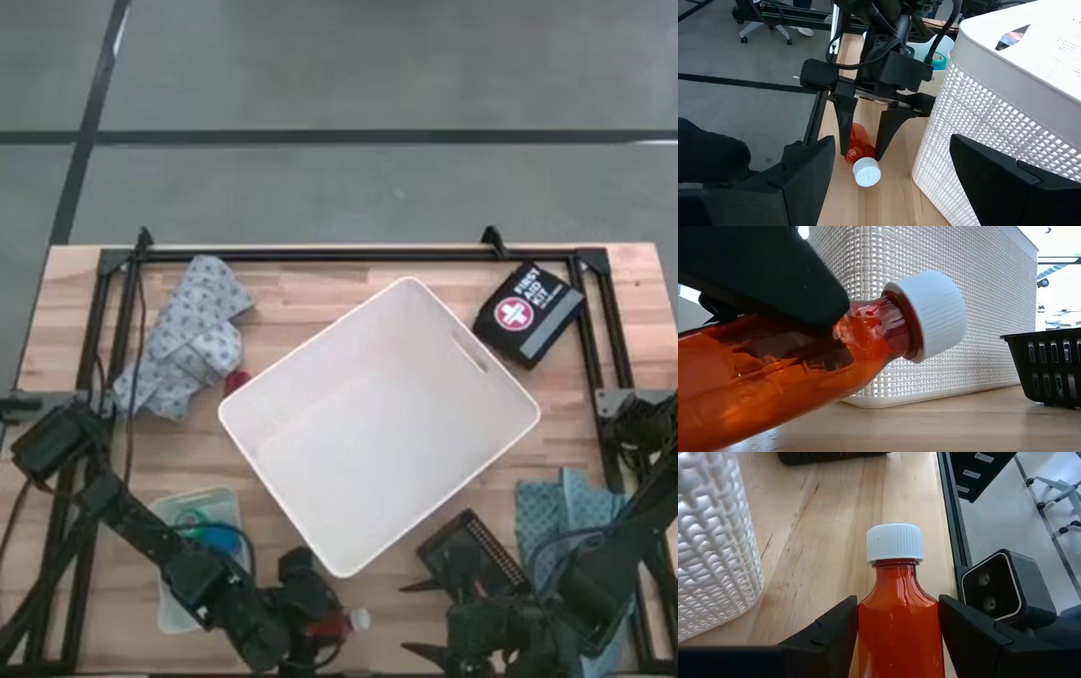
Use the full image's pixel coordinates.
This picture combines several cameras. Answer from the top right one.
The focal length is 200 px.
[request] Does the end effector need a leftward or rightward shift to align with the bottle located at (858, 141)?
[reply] left
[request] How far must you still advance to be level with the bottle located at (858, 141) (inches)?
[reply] 5.9
